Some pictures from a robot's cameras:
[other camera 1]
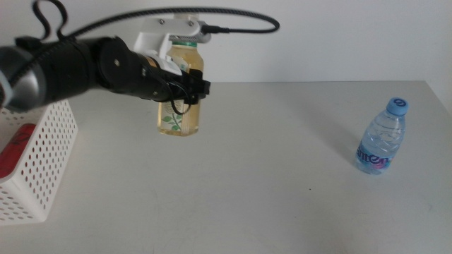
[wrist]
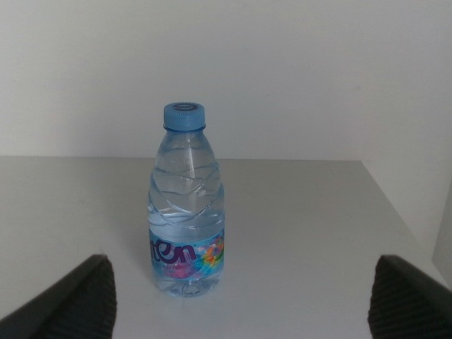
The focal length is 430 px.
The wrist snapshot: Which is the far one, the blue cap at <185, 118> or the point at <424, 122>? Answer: the point at <424, 122>
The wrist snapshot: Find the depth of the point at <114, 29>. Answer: 578mm
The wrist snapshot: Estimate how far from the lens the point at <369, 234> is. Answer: 478mm
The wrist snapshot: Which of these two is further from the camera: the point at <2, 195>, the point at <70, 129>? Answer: the point at <70, 129>
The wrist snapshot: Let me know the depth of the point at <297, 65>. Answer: 600mm
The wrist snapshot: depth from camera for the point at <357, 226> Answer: 494mm
